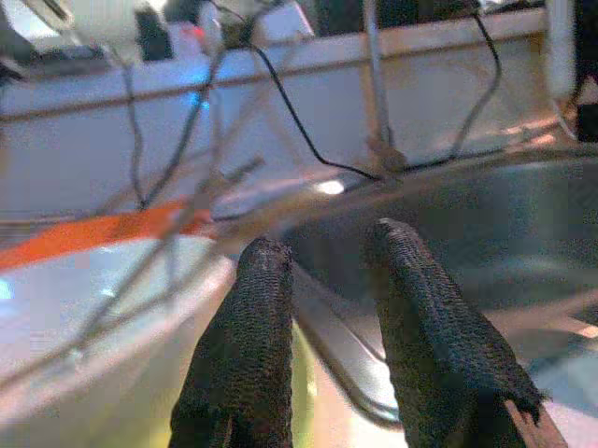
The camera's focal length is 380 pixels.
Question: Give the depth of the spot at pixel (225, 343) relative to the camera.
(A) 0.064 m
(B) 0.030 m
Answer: (A) 0.064 m

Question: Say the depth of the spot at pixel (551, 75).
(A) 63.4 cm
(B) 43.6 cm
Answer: (A) 63.4 cm

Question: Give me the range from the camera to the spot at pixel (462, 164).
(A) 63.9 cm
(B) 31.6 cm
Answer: (A) 63.9 cm

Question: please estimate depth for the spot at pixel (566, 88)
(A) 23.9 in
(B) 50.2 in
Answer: (A) 23.9 in

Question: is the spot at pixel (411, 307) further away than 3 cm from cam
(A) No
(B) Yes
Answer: (B) Yes

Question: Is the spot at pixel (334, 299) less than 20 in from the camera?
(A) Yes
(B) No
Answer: (A) Yes

